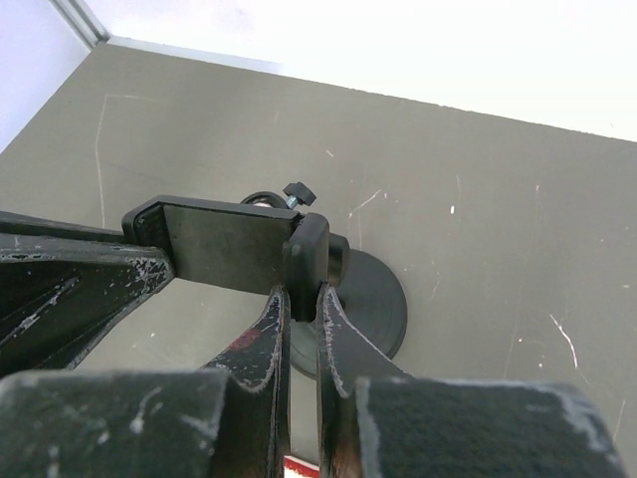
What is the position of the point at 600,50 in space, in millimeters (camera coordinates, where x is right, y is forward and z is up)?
(239, 327, 163)

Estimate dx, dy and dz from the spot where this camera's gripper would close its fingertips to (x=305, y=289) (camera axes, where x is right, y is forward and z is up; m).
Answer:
(-0.001, -0.013, 0.004)

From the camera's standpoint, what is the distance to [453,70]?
1.320ft

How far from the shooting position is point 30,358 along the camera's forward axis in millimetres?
116

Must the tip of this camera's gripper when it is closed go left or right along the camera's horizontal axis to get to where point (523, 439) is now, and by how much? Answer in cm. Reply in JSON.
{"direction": "right", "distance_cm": 2.0}

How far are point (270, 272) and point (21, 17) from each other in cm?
61.8

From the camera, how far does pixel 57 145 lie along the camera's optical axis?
49.1cm

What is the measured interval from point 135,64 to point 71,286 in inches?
20.54

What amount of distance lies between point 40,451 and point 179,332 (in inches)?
13.33

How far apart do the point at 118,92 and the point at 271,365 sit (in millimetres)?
556

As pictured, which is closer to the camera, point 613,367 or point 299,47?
point 613,367

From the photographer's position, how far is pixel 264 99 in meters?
0.459

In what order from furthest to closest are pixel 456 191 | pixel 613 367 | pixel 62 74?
1. pixel 62 74
2. pixel 456 191
3. pixel 613 367

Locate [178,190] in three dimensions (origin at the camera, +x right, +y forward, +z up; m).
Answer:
(-0.151, 0.420, 0.056)

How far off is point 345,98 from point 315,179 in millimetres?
112

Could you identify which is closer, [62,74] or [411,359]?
[411,359]

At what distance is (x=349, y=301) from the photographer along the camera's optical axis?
0.310 m

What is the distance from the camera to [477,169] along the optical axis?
365mm

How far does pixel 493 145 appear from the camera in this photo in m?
0.373

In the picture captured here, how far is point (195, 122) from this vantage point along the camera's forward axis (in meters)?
0.463

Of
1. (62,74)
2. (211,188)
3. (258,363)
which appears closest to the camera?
(258,363)

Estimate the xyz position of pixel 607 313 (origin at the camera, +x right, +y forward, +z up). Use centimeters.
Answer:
(21.7, 29.0, -5.3)

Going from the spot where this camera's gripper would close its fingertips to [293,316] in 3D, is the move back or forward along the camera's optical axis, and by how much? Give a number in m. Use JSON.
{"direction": "back", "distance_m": 0.039}

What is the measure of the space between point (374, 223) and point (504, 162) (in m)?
0.135

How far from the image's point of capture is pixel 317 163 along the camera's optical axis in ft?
1.320

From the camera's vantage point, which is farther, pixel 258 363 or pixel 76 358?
pixel 76 358

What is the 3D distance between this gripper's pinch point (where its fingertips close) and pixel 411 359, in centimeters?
18.4
